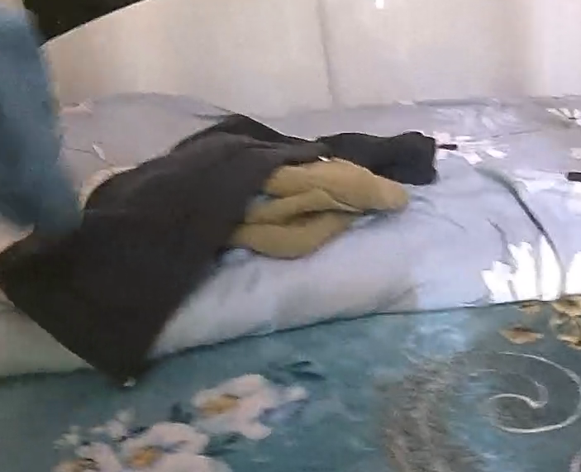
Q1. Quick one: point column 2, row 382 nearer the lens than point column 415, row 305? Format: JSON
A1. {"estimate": false}

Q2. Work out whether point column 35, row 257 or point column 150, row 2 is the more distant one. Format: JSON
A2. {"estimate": "point column 150, row 2"}

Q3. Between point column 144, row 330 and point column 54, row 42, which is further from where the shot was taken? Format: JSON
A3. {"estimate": "point column 54, row 42"}

